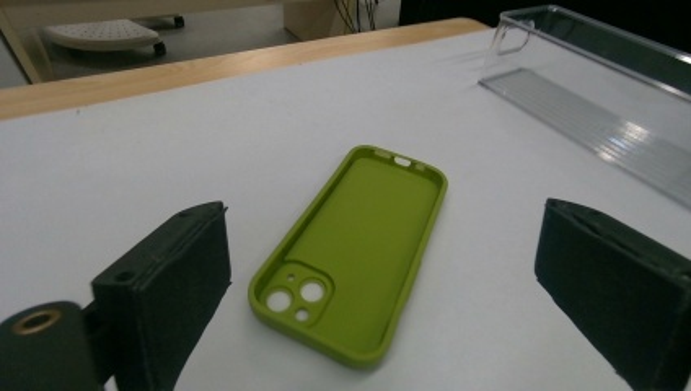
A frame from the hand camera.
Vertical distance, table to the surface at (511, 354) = 0.0 cm.
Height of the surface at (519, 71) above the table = 3.2 cm.
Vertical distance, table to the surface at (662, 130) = 4.3 cm.
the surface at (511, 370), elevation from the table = 0.0 cm.
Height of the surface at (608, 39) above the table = 6.7 cm.
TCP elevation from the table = 9.3 cm.
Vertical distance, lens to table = 17.6 cm.
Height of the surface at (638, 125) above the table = 3.9 cm.
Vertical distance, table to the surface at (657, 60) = 6.5 cm.
